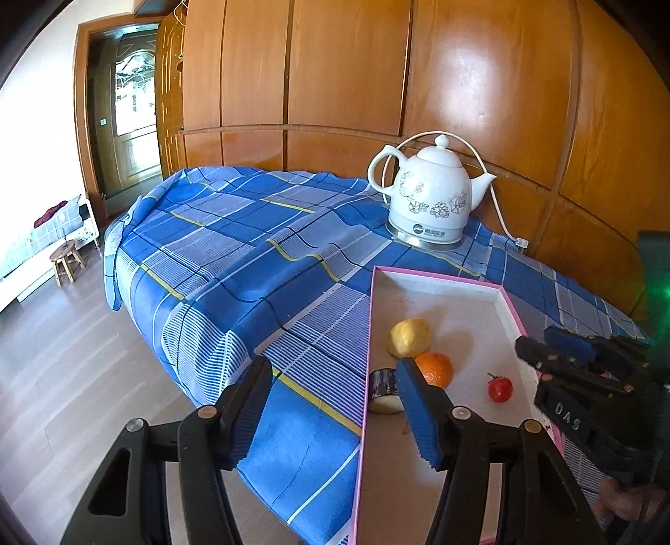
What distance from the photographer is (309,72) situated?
1.902ft

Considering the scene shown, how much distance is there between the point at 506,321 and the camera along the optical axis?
0.907 feet

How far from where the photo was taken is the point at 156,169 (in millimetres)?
3247

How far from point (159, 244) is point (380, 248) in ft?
1.33

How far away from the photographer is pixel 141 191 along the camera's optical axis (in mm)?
3011

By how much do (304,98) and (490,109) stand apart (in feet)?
1.65

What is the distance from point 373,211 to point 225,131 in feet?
2.54

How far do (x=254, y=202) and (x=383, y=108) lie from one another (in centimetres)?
39.2

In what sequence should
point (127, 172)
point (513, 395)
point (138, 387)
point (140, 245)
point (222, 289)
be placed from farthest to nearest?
point (127, 172)
point (138, 387)
point (140, 245)
point (222, 289)
point (513, 395)

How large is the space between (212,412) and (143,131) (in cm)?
459.7

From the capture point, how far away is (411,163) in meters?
0.41

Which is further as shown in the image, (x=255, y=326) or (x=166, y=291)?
(x=166, y=291)

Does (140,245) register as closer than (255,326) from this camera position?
No

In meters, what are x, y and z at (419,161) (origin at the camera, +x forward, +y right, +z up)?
(0.396, 0.142, 0.190)

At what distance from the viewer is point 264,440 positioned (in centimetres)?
18.1

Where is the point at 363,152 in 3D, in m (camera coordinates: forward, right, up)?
(0.635, 0.075, 0.321)

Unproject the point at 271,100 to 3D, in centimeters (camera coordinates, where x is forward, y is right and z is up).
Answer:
(69.4, -20.3, 56.8)

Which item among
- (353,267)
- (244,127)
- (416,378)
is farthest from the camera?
(244,127)

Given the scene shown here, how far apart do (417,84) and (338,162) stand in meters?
0.32

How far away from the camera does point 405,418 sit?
0.19 m

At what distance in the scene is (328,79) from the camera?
56.8cm

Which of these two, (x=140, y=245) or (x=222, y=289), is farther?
(x=140, y=245)

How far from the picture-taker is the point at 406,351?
0.755 feet
